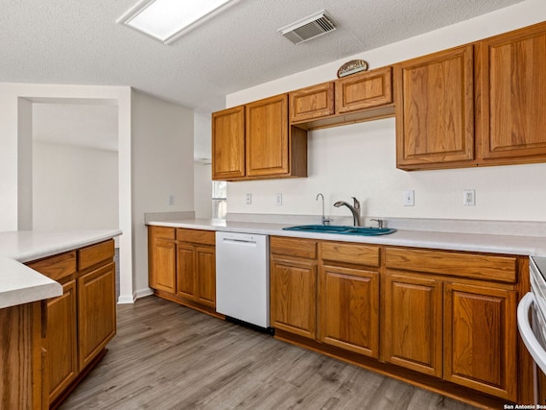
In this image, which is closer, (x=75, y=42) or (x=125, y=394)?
(x=125, y=394)

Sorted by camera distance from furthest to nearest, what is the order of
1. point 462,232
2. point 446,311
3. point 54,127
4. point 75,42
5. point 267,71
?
point 54,127
point 267,71
point 75,42
point 462,232
point 446,311

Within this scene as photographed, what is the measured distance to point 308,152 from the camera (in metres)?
2.93

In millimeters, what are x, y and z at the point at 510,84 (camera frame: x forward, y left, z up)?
(1701, -1387, 704)

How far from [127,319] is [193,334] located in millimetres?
801

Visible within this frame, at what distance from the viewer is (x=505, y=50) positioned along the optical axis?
172cm

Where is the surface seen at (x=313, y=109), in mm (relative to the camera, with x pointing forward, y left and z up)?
(2544, -349, 815)

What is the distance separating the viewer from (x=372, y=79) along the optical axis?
2222 millimetres

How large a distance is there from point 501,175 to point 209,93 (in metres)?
3.00

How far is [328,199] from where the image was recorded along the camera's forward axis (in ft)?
9.12

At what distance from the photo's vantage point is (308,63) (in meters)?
2.78

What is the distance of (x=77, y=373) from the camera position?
1.73 metres

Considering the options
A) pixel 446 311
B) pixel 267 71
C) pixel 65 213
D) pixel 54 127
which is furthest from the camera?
pixel 65 213

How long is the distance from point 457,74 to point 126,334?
10.3ft

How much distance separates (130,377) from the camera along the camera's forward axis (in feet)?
6.27

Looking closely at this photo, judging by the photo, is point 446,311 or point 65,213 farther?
point 65,213

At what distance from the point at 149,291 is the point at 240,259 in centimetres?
168

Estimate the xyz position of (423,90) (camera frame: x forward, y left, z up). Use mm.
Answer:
(1988, -1020, 772)

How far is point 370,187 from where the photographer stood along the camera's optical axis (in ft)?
8.28

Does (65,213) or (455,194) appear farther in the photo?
(65,213)

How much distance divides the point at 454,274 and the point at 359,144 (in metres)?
1.36

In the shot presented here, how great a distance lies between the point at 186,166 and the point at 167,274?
60.3 inches

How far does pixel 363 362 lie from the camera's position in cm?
201
